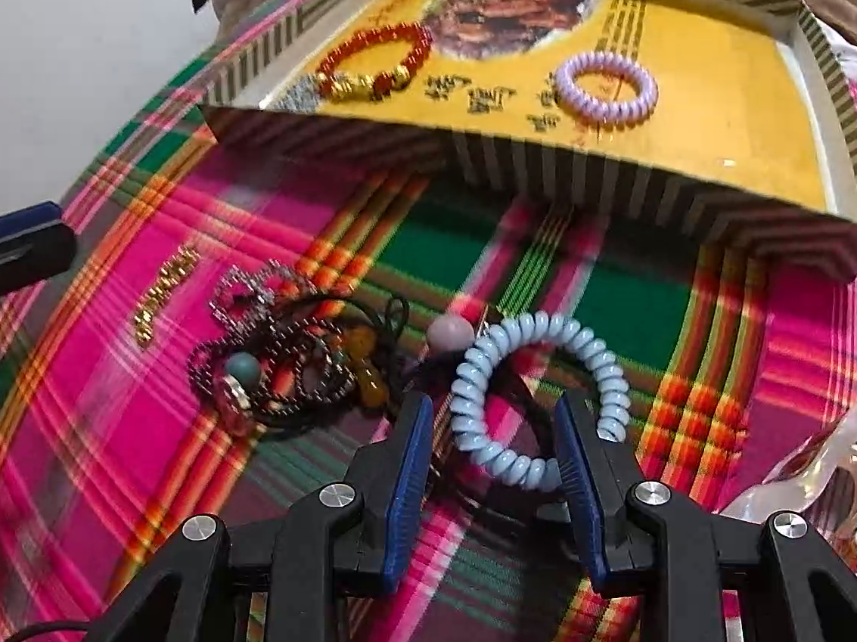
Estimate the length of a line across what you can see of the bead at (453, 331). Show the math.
True span ≈ 1.5 cm
Endpoints: (427, 333), (474, 330)
Span in the image = √((474 − 427)² + (333 − 330)²) = 47 px
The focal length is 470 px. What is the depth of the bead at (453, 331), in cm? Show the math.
Distance from the camera = focal length × true span / span in the image = 470 × 1.5 / 47 = 15.0 cm
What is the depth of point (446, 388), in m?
0.14
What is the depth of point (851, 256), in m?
0.14
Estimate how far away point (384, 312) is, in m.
0.15
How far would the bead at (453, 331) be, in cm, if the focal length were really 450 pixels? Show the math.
Distance from the camera = focal length × true span / span in the image = 450 × 1.5 / 47 = 14.4 cm
